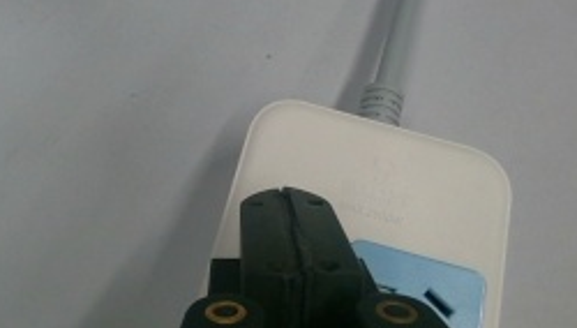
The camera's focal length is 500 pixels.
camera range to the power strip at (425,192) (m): 0.132
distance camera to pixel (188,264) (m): 0.145
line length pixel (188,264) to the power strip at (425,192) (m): 0.069
